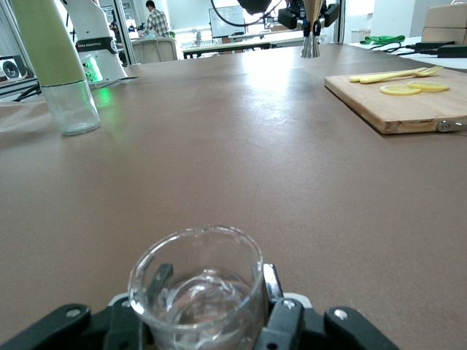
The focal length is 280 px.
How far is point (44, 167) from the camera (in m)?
0.360
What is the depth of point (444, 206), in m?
0.206
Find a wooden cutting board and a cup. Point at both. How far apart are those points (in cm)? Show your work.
Wooden cutting board: at (414, 113), depth ≈ 34.7 cm
Cup: at (197, 284), depth ≈ 14.0 cm
Gap in the image plane ≈ 27.4 cm
Depth gap = 34.7 - 14.0 = 20.7 cm
Straight-line distance = √(gap in the image plane² + depth gap²) = √(27.4² + 20.7²) = 34.3 cm
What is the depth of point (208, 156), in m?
0.335
